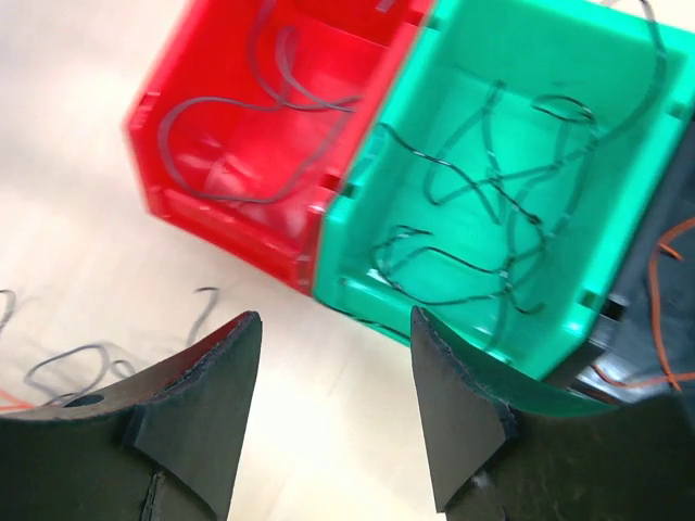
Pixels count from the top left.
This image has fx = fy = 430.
Camera-to-green bin at (353, 244) range (mm)? Leave out the unit.
=> 222
Which is nearest the camera out of the surface at (648, 105) and the surface at (190, 204)?
=> surface at (648, 105)
what depth is the surface at (335, 316) at
Use mm. Leave out the unit.
=> 271
How far from the camera would you say the surface at (500, 168) is (mm)? Leave out the unit.
=> 261
